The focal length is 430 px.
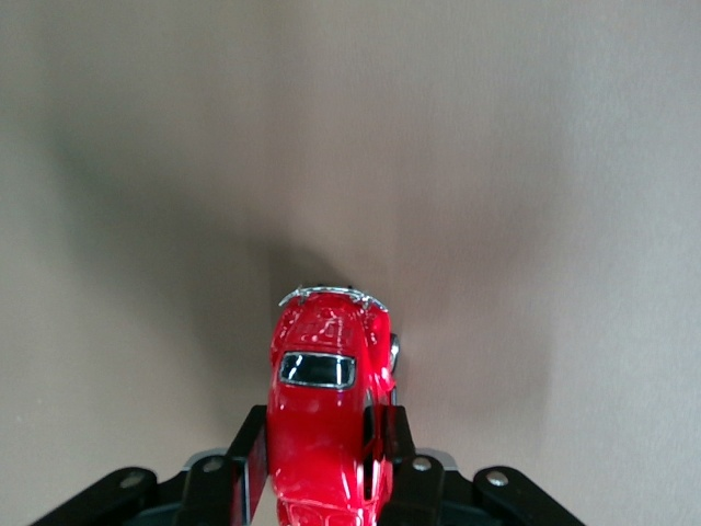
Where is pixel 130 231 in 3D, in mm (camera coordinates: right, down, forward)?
(-98, -16, 185)

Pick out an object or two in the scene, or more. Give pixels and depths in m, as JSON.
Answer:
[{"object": "red beetle toy", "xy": [326, 412], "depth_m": 0.130}]

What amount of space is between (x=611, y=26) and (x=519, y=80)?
27 mm

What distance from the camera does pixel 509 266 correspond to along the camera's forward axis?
0.473 feet

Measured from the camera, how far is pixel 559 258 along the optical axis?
13.9 centimetres

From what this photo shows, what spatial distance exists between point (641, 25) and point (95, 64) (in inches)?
7.69

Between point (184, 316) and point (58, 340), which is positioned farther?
point (58, 340)

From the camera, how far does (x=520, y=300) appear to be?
0.477 ft

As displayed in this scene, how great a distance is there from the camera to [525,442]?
6.13 inches

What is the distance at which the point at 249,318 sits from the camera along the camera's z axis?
177 mm

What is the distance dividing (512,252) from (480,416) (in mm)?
63

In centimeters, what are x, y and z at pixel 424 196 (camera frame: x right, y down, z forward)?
(2.4, -2.5, 14.7)

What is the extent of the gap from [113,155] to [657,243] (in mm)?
207

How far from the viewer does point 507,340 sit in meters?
0.150

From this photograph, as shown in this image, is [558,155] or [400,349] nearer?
[558,155]

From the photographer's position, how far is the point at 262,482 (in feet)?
0.473

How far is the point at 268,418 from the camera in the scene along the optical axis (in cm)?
13.8

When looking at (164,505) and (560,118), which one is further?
(560,118)
